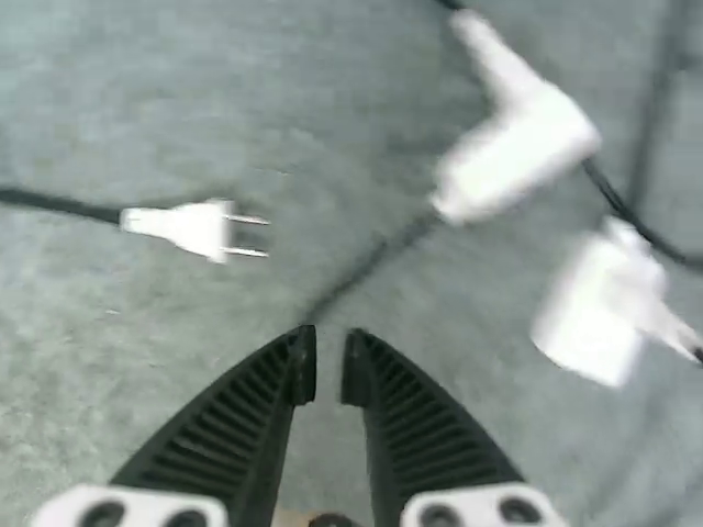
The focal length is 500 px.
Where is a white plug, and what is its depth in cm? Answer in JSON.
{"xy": [196, 227], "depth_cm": 18.9}
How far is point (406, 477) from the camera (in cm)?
8.3
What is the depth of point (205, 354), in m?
0.205
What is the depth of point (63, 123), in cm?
19.4
